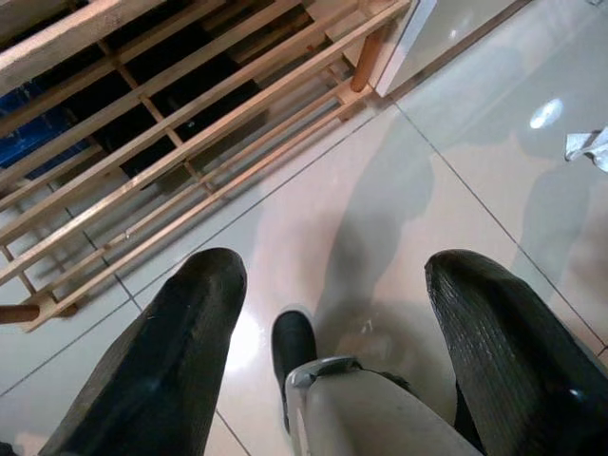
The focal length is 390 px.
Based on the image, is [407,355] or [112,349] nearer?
[112,349]

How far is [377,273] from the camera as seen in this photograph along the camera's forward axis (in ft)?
2.18

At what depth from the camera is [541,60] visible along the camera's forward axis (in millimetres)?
736

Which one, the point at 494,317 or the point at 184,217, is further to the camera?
the point at 184,217

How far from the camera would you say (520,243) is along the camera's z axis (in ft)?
2.25

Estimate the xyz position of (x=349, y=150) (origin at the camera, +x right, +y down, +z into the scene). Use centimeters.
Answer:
(7.4, -13.5, 68.5)

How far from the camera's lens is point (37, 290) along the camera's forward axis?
594 mm

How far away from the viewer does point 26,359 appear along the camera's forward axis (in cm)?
60.2

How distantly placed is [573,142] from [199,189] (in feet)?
2.25

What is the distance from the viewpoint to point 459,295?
3.34 inches

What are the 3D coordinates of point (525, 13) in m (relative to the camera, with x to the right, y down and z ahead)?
(0.421, -0.411, 0.742)

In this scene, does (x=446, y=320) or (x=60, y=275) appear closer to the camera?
(x=446, y=320)

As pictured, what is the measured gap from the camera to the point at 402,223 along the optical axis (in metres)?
0.68

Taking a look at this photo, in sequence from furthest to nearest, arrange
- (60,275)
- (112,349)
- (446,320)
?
(60,275), (446,320), (112,349)

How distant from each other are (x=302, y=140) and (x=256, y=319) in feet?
1.04

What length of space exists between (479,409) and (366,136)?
65.0cm

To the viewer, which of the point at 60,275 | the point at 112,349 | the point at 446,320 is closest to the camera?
the point at 112,349

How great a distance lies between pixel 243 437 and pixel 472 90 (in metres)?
0.73

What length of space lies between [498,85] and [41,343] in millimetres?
905

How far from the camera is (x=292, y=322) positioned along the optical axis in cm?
64.1

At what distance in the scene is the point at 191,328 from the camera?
0.07m

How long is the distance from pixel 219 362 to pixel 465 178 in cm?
69.5

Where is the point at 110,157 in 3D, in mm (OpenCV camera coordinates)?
(-199, -71, 390)
